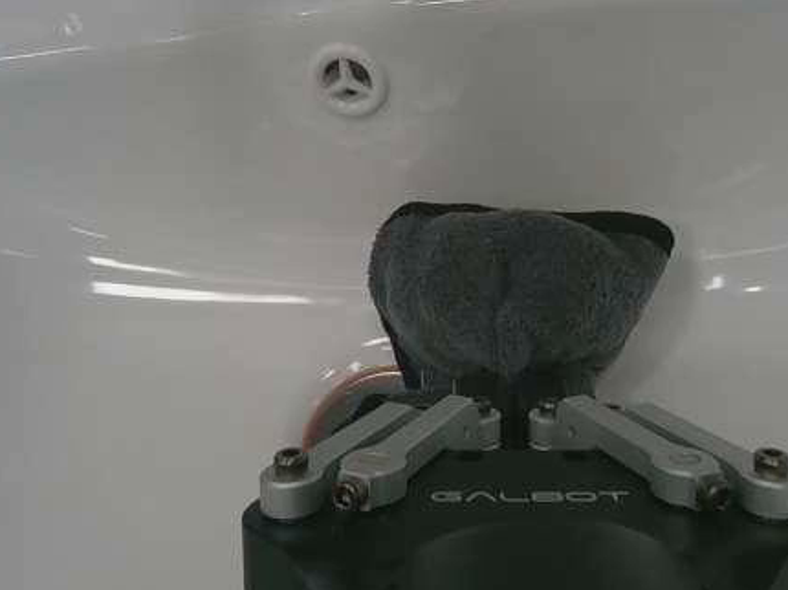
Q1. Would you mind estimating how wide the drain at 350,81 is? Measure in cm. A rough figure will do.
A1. 3 centimetres

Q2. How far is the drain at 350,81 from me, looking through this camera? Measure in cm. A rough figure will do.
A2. 25 centimetres

